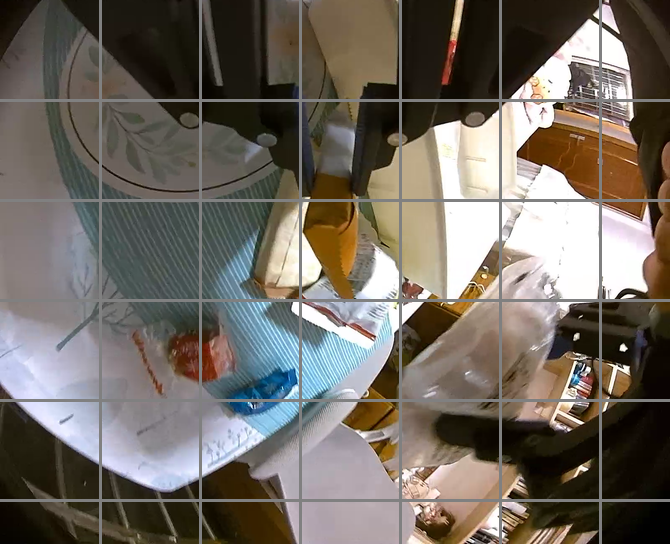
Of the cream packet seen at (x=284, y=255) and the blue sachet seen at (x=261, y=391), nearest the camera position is the cream packet.
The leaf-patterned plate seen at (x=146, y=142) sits 4.5 inches from the camera.
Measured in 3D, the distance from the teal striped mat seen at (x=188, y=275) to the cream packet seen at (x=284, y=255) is 2.8 inches.
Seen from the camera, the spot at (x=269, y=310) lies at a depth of 8.3 inches.
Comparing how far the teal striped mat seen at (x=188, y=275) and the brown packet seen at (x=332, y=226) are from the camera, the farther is the teal striped mat.
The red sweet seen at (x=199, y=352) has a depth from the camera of 6.0 inches.
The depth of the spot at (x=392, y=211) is 8.1 inches.
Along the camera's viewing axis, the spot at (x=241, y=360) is 8.2 inches out.
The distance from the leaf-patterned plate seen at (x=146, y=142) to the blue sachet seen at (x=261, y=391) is 9.3 inches.
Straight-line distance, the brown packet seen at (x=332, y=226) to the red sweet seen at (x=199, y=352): 5.2 inches.
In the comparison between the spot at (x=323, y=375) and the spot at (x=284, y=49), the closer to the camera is the spot at (x=284, y=49).
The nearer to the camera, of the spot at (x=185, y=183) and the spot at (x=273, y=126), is the spot at (x=273, y=126).
